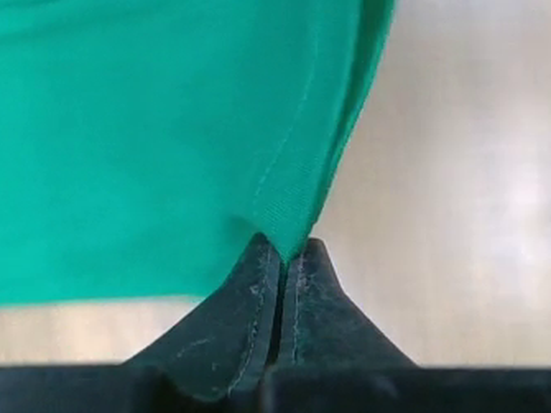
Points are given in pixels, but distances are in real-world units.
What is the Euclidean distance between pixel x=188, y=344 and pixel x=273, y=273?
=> I'd say 0.033 m.
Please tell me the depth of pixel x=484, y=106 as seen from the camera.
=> Roughly 0.235 m.
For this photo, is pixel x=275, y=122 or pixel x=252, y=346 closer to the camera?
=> Pixel x=252, y=346 is nearer.
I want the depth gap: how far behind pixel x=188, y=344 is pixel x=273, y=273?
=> My estimate is 0.030 m.
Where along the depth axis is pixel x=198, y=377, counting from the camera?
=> That's 0.073 m.
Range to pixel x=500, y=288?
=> Somewhere near 0.245 m.
